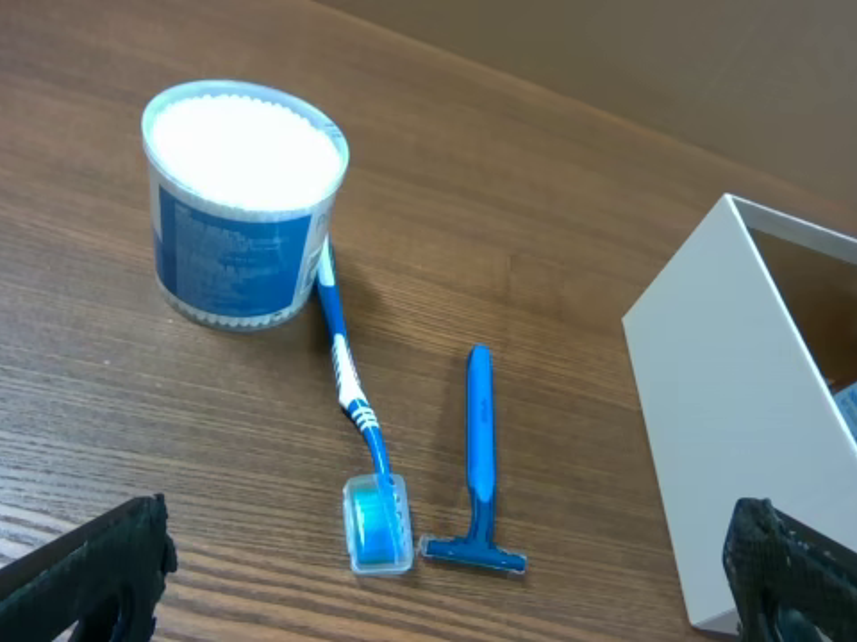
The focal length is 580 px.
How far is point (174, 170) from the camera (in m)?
0.211
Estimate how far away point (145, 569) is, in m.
0.088
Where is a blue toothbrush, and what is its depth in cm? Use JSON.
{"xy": [375, 509], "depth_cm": 22.6}
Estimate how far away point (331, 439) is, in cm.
24.9
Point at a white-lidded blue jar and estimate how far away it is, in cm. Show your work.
Pixel: (245, 150)
Endpoints: (244, 82), (244, 330)
Apparent span = 330 - 82 = 248 px
Actual span ~ 10.9 cm
Distance from the camera = focal length * actual span / apparent span = 580 * 10.9 / 248 = 25.5 cm
